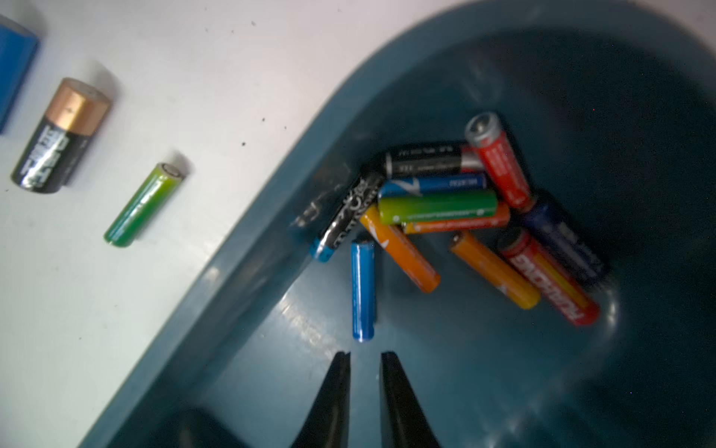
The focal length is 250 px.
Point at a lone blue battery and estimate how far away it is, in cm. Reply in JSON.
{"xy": [363, 289], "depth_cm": 10.9}
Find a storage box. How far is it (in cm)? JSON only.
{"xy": [217, 294], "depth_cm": 5.5}
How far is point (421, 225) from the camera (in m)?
0.10
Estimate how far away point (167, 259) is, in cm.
12.0
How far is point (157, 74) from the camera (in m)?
0.10
